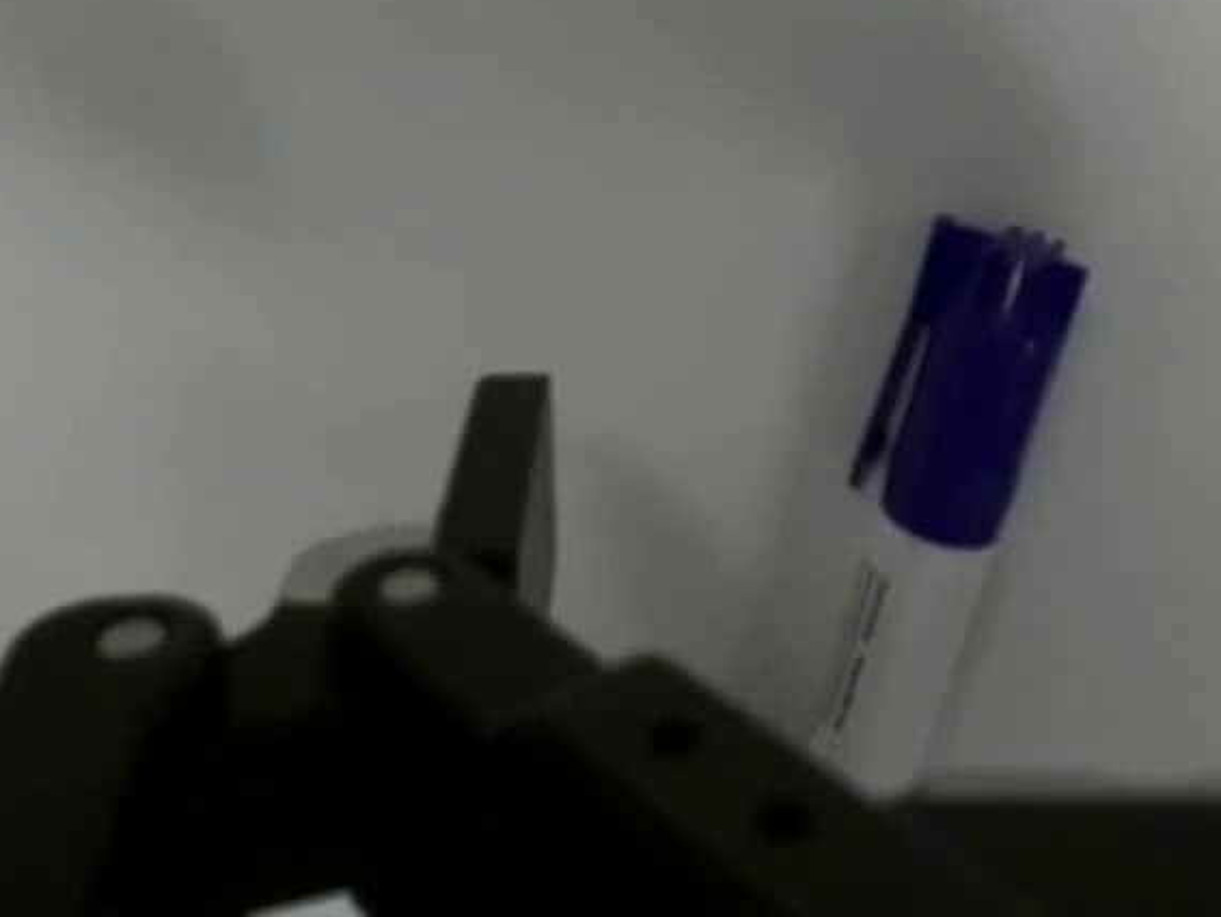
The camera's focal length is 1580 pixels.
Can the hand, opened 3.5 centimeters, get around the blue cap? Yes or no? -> yes
